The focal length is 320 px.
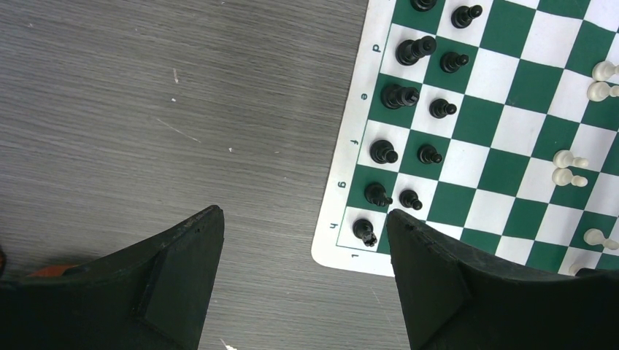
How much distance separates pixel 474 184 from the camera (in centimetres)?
27.4

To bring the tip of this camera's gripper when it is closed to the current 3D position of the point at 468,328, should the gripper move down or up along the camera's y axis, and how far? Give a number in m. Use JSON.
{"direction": "down", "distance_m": 0.017}

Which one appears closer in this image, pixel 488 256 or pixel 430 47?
pixel 488 256

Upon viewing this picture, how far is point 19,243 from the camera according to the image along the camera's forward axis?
0.833 feet

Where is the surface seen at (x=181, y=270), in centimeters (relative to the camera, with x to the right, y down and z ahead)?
(-4.1, 3.0, 10.1)

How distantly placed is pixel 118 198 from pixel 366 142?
20.6 centimetres

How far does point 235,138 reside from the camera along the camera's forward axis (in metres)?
0.25

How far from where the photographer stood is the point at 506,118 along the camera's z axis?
26.2cm

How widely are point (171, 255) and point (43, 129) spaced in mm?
221

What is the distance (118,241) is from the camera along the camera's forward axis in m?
0.26

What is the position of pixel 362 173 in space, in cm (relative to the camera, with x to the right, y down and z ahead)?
(4.4, -0.3, 26.3)

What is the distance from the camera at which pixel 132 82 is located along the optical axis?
23.3cm

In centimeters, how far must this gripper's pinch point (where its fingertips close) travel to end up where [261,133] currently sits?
11.8

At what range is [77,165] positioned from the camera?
24.3 centimetres

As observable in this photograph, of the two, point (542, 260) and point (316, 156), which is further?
point (542, 260)

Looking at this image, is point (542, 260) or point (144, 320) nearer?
point (144, 320)

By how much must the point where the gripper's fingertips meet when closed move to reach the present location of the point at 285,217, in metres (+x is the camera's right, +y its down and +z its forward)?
(-0.017, 0.017, 0.118)

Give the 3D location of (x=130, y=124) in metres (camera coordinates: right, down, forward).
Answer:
(-0.137, -0.040, 0.240)

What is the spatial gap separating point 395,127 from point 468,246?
0.17 m

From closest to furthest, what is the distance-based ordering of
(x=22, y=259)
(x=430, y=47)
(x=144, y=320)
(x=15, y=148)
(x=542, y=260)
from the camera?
(x=144, y=320) → (x=430, y=47) → (x=15, y=148) → (x=22, y=259) → (x=542, y=260)

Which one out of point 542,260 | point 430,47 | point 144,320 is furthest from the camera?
point 542,260

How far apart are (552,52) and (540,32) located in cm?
2.0

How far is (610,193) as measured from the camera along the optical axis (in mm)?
287

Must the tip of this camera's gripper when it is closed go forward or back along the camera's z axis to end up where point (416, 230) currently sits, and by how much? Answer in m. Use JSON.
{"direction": "back", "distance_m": 0.040}

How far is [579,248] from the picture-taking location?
0.978 feet

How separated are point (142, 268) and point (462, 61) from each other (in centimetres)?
24.1

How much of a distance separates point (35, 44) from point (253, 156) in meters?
0.17
